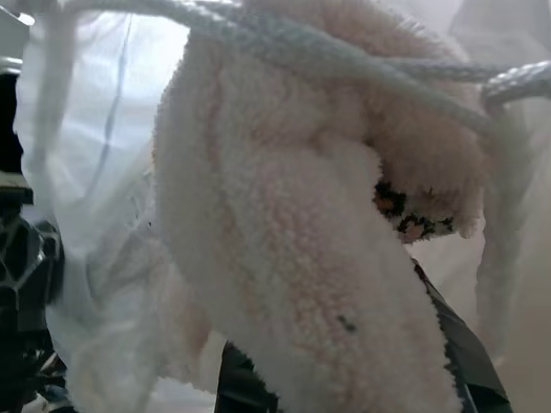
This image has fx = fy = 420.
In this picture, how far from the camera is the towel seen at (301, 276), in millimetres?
About 53 millimetres.
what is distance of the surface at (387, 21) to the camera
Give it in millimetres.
About 67 millimetres.
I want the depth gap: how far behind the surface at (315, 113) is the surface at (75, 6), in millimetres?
About 29 millimetres.
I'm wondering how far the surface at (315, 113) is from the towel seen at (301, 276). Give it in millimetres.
About 24 millimetres.
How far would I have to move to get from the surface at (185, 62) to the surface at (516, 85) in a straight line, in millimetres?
About 50 millimetres.
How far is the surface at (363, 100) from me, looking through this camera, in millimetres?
About 66 millimetres.
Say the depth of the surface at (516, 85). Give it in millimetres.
About 61 millimetres.
